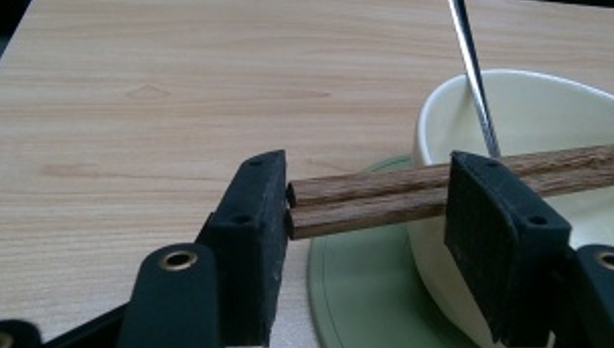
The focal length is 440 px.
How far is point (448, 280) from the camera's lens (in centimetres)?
12.4

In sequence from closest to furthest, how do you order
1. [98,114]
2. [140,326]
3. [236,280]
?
[140,326]
[236,280]
[98,114]

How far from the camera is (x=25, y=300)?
0.501 feet

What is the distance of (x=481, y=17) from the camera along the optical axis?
387 millimetres

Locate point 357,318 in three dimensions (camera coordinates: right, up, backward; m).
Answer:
(0.019, -0.053, -0.161)

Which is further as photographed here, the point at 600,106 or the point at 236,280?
the point at 600,106

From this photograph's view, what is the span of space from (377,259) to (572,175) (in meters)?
0.084

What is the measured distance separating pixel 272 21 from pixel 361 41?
6.7 centimetres

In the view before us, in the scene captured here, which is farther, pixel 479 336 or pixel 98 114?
pixel 98 114

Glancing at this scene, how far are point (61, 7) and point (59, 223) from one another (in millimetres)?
178

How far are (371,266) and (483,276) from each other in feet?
0.319

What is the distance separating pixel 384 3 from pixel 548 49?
0.477 feet

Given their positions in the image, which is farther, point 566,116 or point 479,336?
point 566,116

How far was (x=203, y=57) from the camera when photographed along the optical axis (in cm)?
27.1

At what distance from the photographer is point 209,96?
0.807 feet

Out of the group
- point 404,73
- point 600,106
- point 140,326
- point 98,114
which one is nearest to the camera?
point 140,326

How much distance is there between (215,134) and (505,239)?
0.571 ft

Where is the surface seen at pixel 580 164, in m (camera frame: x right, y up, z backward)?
(0.077, 0.003, -0.121)

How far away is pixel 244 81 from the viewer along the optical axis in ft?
0.853

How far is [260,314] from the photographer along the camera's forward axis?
78 mm

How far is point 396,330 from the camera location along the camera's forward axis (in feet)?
0.525

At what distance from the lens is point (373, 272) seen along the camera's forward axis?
0.176 meters

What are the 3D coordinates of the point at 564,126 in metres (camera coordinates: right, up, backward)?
(0.111, 0.020, -0.183)
